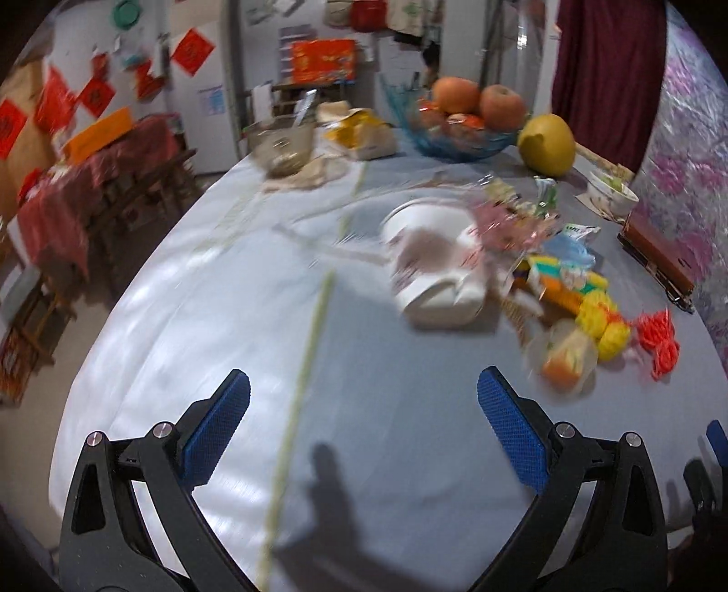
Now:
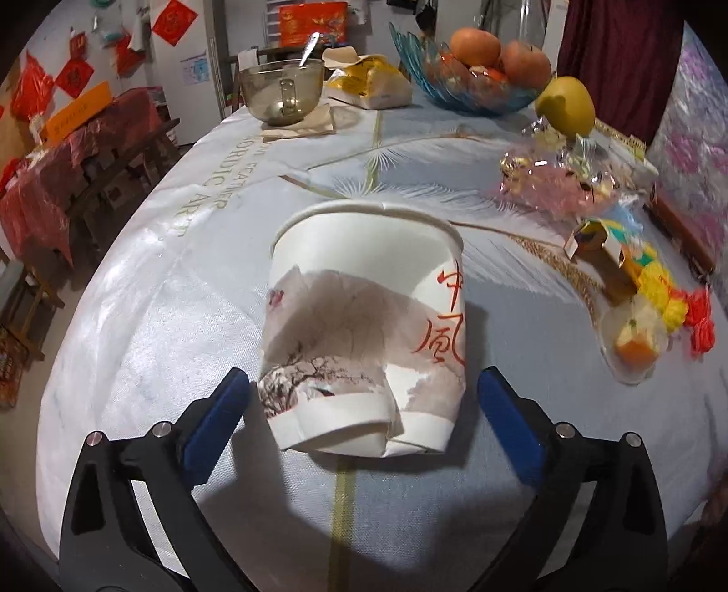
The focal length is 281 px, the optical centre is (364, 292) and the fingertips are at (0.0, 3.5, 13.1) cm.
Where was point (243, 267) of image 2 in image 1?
[243, 297]
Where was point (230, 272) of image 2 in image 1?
[230, 300]
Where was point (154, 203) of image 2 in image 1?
[173, 242]
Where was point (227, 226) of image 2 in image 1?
[231, 265]
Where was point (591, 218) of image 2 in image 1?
[527, 256]
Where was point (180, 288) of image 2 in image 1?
[194, 310]
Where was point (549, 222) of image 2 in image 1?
[499, 260]
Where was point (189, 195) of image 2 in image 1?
[201, 237]
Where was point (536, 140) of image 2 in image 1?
[486, 188]
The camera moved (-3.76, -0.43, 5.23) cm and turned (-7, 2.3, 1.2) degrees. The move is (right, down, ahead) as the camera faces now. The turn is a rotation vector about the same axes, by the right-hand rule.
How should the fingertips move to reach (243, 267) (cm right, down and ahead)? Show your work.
Same point in image 1: (243, 297)
Lens distortion: too large to triangulate
Depth ≈ 15.1 cm
Right of the camera ≈ -7.0 cm
Down from the camera ≈ -1.5 cm
Offset = (right, down, depth) − fingertips = (-7.0, -1.5, 15.1) − (0.0, 3.5, 13.1) = (-7.0, -5.0, 2.0) cm
If I closed now, would that point be between the fingertips? no
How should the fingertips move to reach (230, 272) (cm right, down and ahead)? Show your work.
Same point in image 1: (230, 300)
Lens distortion: too large to triangulate
Depth ≈ 14.9 cm
Right of the camera ≈ -7.8 cm
Down from the camera ≈ -1.2 cm
Offset = (right, down, depth) − fingertips = (-7.8, -1.2, 14.9) − (0.0, 3.5, 13.1) = (-7.8, -4.7, 1.8) cm
If I closed now, would that point be between the fingertips? no
